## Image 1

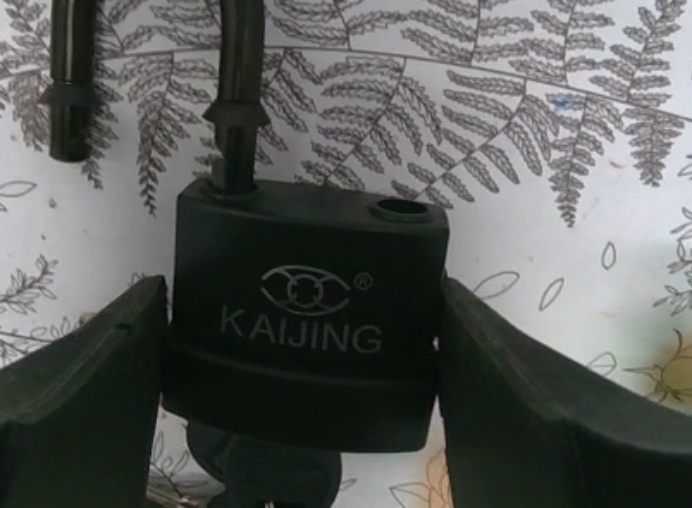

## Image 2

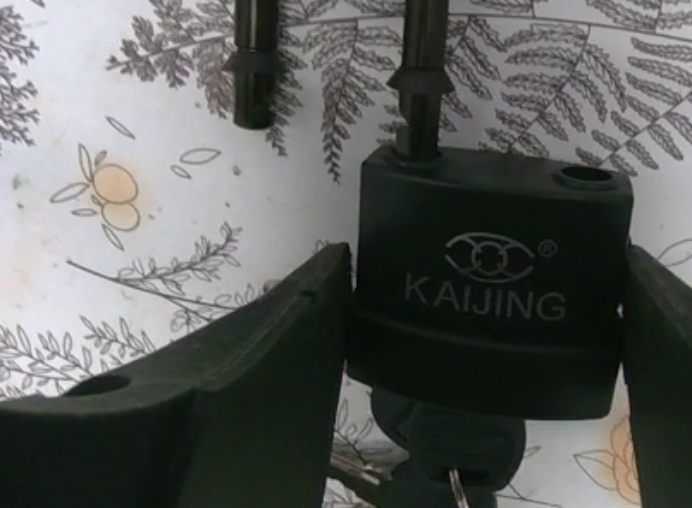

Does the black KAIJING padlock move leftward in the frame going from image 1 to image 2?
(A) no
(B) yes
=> A
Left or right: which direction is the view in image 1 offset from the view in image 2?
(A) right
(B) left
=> A
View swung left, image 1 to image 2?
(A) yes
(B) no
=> A
